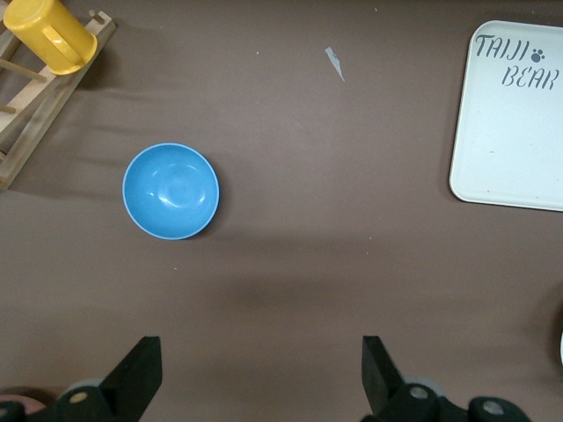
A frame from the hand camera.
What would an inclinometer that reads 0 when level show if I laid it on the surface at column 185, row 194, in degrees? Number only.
2
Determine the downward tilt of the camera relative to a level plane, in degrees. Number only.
84
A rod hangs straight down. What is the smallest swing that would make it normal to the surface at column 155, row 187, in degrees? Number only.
31
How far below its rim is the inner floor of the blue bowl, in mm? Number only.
39
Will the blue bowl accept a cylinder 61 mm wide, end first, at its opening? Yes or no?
yes
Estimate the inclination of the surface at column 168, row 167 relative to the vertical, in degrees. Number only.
59
